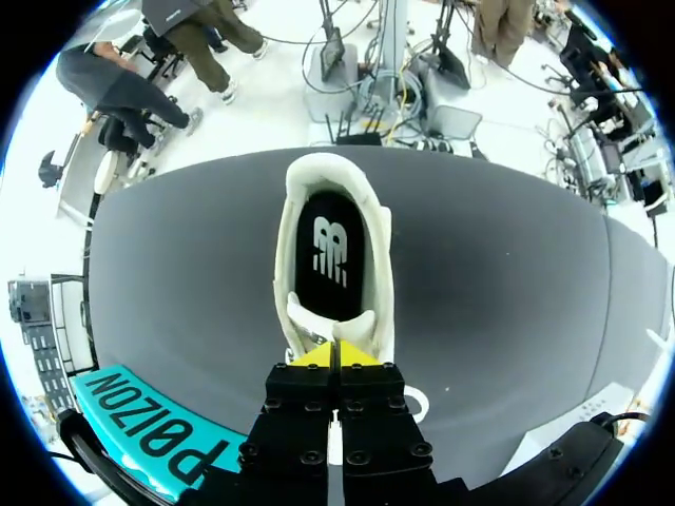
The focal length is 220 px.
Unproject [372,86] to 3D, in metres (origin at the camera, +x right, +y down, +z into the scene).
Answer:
(0.149, -0.738, 0.741)

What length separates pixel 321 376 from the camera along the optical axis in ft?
0.261

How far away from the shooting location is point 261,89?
1137mm

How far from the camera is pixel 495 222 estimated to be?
0.208m

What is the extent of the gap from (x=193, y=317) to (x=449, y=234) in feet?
1.083

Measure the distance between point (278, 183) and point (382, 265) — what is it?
0.174 metres

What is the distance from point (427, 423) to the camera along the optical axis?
0.197 metres

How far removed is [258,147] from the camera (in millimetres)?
1079

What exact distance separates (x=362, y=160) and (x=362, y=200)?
0.437 feet

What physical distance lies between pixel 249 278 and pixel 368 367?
190 millimetres

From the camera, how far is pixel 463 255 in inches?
8.29

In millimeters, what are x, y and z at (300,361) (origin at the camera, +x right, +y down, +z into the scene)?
(-17, 47, 93)

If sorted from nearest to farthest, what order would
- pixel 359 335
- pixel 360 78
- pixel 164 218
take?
pixel 359 335
pixel 164 218
pixel 360 78

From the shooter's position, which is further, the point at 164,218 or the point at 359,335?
the point at 164,218

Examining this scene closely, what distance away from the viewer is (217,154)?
1.118 m

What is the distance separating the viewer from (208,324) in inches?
9.49

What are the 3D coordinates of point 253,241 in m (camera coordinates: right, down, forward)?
(-0.096, -0.019, 0.241)

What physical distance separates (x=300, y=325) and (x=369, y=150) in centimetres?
20.3

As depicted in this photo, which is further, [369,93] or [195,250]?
[369,93]

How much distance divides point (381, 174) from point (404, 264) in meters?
0.100

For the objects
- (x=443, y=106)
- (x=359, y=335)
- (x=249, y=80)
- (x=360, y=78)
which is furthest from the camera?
(x=249, y=80)

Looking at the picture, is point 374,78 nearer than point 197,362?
No

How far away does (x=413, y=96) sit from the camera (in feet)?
2.504
